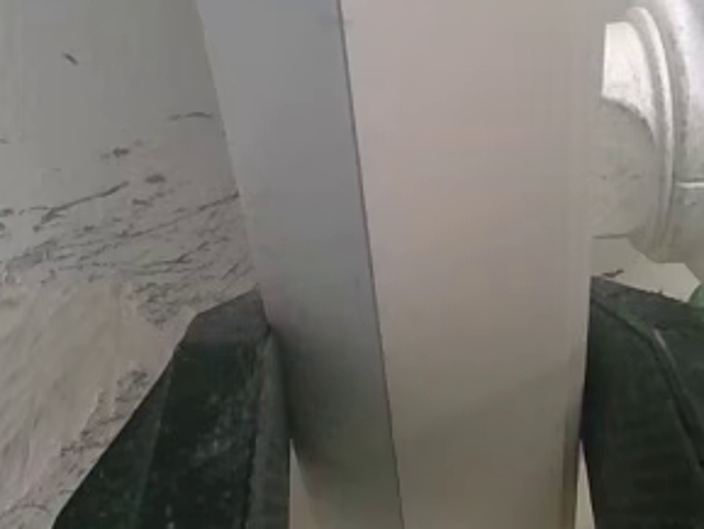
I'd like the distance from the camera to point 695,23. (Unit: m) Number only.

0.093

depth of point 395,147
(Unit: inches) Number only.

2.8

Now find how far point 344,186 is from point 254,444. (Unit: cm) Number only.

2.0

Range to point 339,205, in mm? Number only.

75

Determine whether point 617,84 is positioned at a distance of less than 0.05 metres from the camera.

No

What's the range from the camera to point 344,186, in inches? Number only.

2.9

